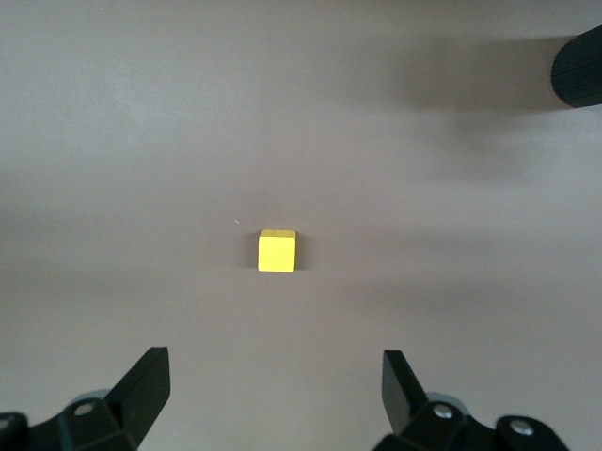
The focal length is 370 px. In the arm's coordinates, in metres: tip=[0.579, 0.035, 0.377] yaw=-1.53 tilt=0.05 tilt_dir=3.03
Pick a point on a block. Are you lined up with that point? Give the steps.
Block: pixel (277, 243)
Where the gripper would land: (295, 225)
Offset right in the picture ≈ -0.024 m
Offset up in the picture ≈ -0.016 m
Picture right, in the arm's axes = (cos(yaw), sin(yaw)) = (cos(-1.53), sin(-1.53)) = (0.041, -0.999)
Picture up, in the arm's axes = (-sin(yaw), cos(yaw)) = (0.999, 0.041)
Move = offset right × picture right + offset up × picture up = -0.024 × (0.041, -0.999) + (-0.016) × (0.999, 0.041) = (-0.017, 0.023) m
Target = tip + move = (0.579, 0.035) + (-0.017, 0.023) = (0.562, 0.058) m
Distance to move = √((-0.017)² + 0.023²) = 0.029 m
Lined up (within 0.02 m)? 0.029 ≥ 0.02, so no
